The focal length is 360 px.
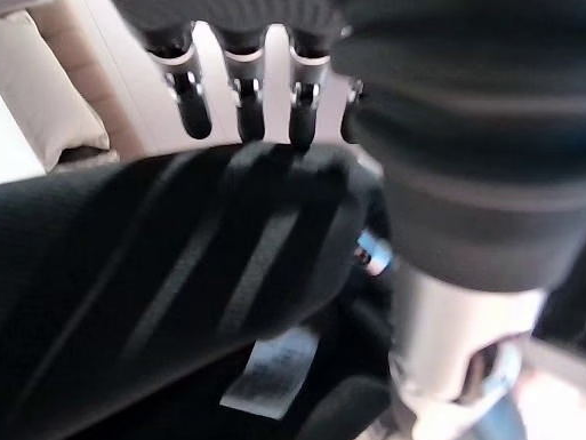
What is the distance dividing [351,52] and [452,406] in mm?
158

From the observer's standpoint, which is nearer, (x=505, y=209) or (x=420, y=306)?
(x=505, y=209)

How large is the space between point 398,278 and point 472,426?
0.692 feet

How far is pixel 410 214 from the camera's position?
66 mm

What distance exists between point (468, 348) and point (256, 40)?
124mm

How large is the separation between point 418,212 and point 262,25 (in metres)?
0.05

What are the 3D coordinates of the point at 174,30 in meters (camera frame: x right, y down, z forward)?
(-0.026, -0.042, 0.081)

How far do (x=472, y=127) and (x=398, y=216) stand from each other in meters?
0.02

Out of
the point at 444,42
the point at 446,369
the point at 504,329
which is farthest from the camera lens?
the point at 446,369

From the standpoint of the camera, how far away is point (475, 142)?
0.172ft

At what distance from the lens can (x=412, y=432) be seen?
0.18 meters

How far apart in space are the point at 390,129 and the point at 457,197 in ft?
0.05

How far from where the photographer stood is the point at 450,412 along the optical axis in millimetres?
156

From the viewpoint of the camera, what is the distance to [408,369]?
0.484ft

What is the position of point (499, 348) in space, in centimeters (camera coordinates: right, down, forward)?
(7.2, 4.5, 12.1)

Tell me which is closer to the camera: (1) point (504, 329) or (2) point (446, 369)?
(1) point (504, 329)

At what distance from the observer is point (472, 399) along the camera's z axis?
145mm

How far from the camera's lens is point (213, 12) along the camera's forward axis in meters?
0.07

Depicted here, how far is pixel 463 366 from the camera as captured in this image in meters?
0.13

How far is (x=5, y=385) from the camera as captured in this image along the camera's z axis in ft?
0.31

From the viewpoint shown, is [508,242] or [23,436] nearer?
[508,242]

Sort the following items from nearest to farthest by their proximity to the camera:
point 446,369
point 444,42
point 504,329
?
point 444,42
point 504,329
point 446,369

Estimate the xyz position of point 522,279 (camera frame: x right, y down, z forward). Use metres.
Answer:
(0.043, 0.011, 0.066)
